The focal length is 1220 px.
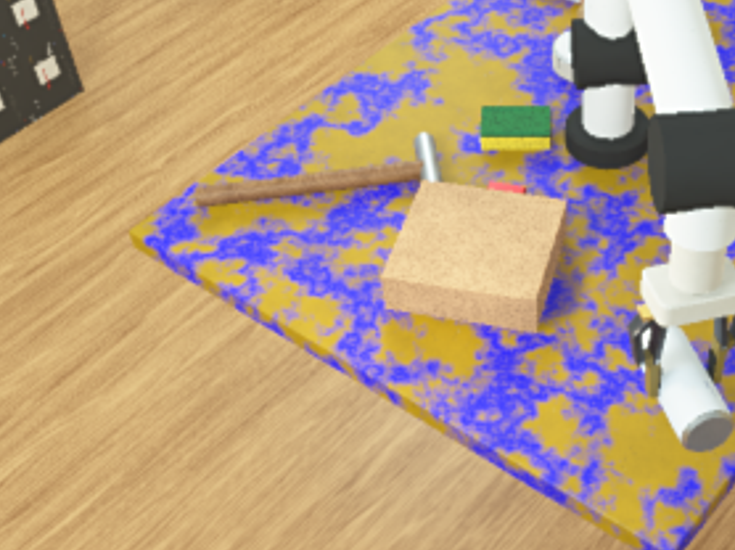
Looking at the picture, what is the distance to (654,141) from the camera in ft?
3.238

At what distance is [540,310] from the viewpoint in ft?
4.394

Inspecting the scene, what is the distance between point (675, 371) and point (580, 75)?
0.442m

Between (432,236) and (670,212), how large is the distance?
1.432ft

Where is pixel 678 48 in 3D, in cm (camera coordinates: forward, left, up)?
(103.1, -26.3, 19.3)

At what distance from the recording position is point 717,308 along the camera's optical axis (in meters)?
1.050

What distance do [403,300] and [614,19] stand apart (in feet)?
1.329

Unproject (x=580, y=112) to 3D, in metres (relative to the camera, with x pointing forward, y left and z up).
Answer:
(1.546, -0.269, 0.206)

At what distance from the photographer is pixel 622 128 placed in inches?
58.93

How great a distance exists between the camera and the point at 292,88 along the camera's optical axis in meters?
2.882

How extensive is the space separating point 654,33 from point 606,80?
377mm

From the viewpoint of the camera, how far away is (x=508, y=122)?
1.557 metres

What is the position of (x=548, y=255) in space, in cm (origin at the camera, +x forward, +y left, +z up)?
(134.5, -19.9, 2.3)

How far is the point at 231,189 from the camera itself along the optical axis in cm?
152.2

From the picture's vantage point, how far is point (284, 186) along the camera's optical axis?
1520 mm

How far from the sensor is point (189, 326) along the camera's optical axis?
2374 mm
